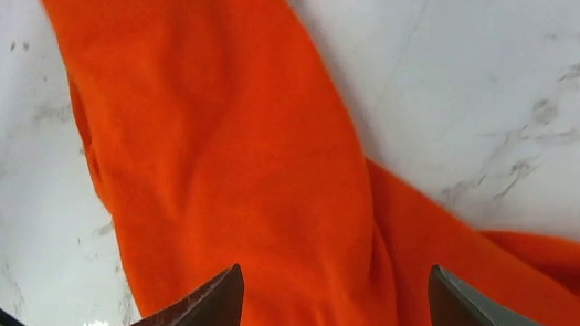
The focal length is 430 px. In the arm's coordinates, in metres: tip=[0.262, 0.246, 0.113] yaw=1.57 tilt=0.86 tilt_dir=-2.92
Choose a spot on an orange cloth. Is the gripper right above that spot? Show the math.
Orange cloth: at (224, 154)
Spot straight below the gripper: (370, 255)
Error right in the picture ≈ -0.080 m
Error up in the picture ≈ 0.054 m
Picture right, in the arm's axes = (cos(yaw), sin(yaw)) = (cos(1.57), sin(1.57)) = (0.001, 1.000)
Picture up, in the arm's axes = (-sin(yaw), cos(yaw)) = (-1.000, 0.001)
Move = error right × picture right + error up × picture up = -0.080 × (0.001, 1.000) + 0.054 × (-1.000, 0.001) = (-0.054, -0.080) m
Target = tip + move = (0.262, 0.246) + (-0.054, -0.080) = (0.208, 0.166) m
Distance to move = √((-0.054)² + (-0.080)²) = 0.097 m
Lined up (within 0.02 m)? 0.097 ≥ 0.02, so no
